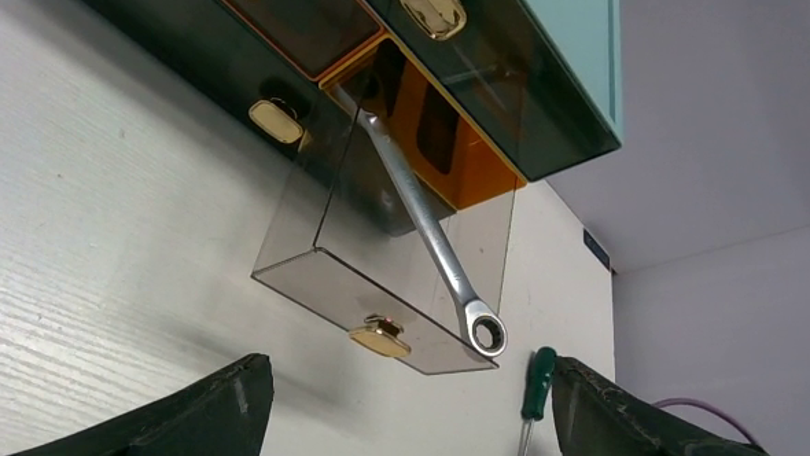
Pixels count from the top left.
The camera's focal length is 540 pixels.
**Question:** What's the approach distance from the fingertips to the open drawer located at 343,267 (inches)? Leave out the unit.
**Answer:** 4.2

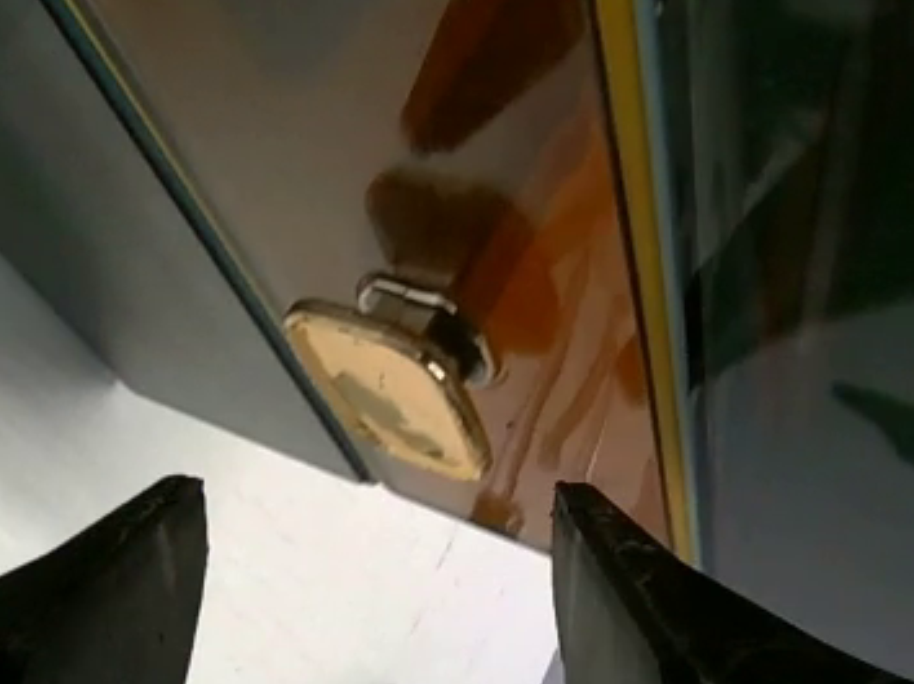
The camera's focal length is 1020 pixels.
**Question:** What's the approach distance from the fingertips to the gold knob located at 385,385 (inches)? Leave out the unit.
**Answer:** 0.5

